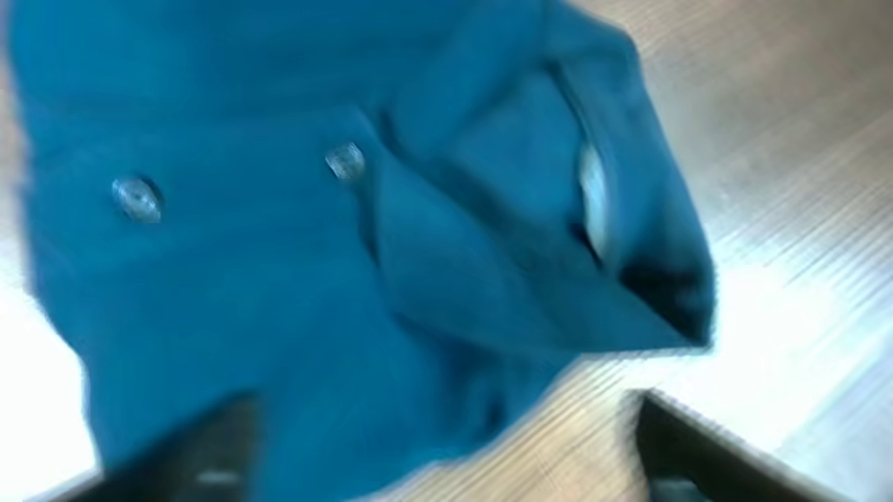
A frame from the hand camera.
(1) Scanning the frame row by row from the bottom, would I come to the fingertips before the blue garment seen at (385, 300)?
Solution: yes
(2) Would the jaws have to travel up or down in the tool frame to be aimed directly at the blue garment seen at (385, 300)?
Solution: down
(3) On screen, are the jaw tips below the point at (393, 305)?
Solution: yes
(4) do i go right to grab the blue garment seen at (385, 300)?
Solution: no
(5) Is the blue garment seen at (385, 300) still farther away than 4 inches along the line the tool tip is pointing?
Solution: yes
